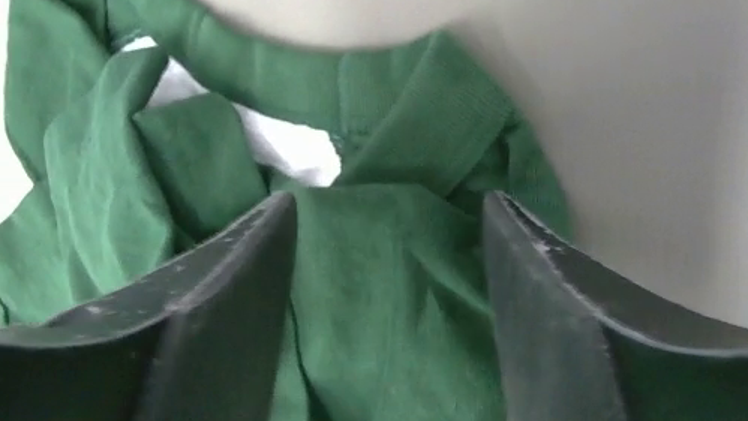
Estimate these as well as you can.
- How far is the fingertip position from the cloth seen at column 385, row 384? I need it in centimeters.
- about 5 cm
